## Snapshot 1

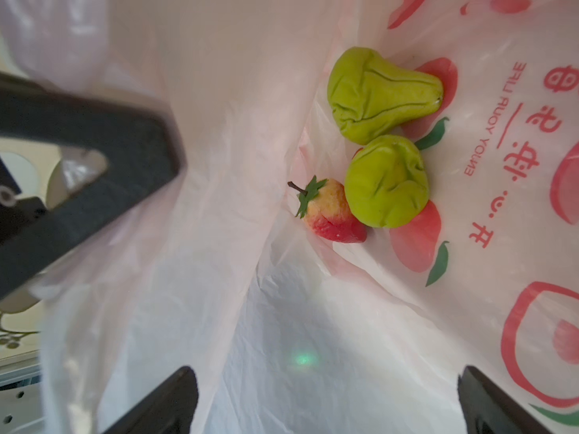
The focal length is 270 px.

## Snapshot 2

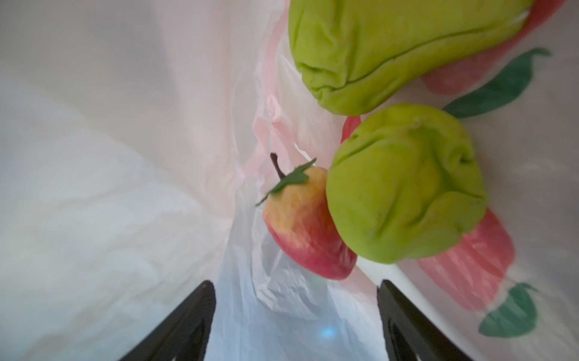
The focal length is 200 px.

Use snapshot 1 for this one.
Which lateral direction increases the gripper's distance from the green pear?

Left.

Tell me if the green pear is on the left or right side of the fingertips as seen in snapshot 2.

Right.

